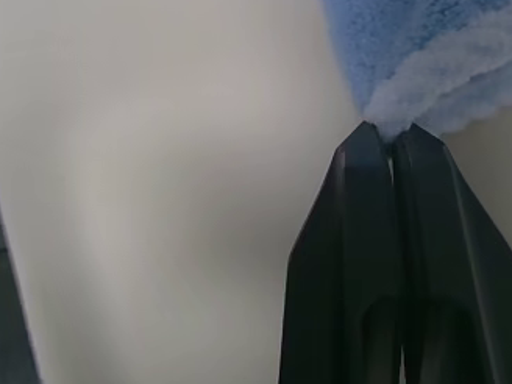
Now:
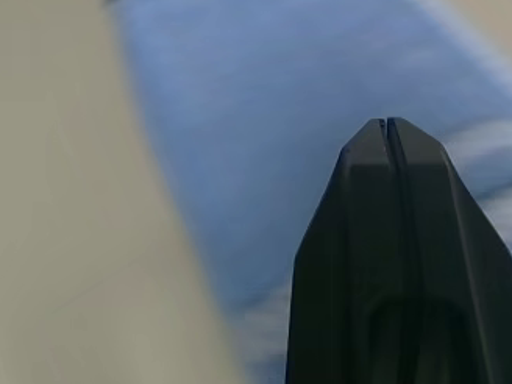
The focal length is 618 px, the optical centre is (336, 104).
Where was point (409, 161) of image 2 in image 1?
on the gripper
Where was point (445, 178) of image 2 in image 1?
on the gripper
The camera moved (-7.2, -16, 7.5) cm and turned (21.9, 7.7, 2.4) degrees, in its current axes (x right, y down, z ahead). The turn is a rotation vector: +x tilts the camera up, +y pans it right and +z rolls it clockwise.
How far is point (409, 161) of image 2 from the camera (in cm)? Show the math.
Same point in image 1: it moves with the camera, so can't triangulate
Estimated depth: about 10.4 cm
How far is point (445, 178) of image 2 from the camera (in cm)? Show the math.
Same point in image 1: it moves with the camera, so can't triangulate
Estimated depth: about 10.1 cm
